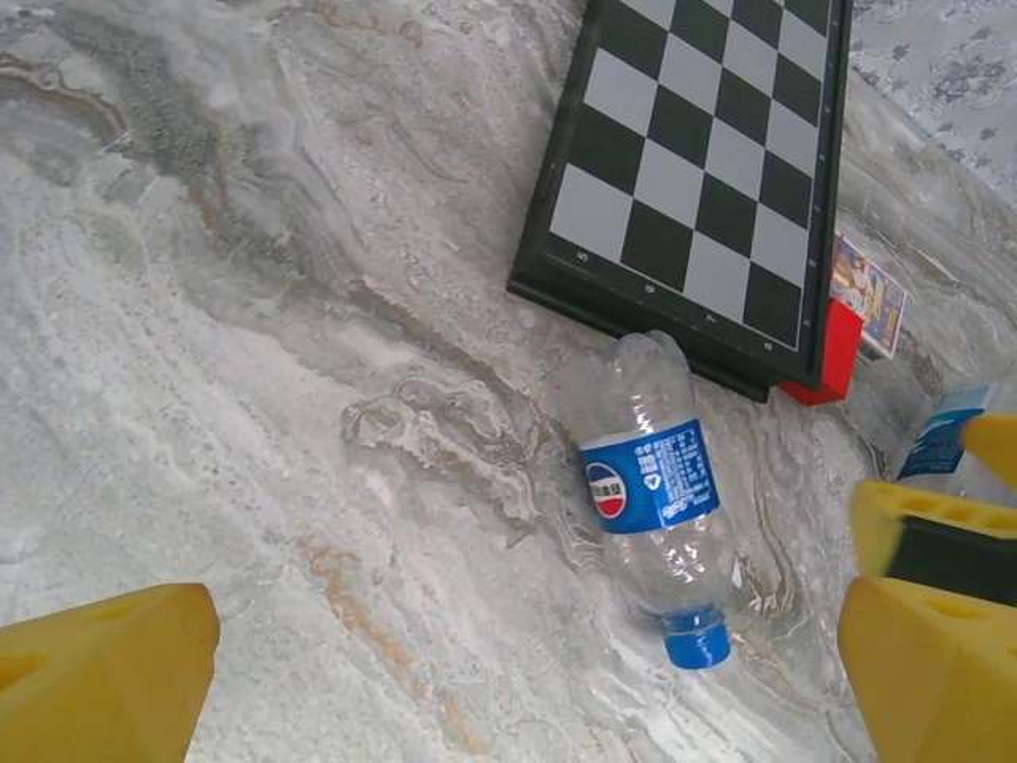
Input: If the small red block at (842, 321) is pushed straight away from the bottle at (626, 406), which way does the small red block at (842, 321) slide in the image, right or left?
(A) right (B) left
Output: (A)
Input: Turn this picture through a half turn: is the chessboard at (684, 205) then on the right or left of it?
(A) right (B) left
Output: (B)
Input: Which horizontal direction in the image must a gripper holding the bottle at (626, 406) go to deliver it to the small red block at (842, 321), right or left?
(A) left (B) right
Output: (B)
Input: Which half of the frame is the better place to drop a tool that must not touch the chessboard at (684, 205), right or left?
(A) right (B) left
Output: (B)
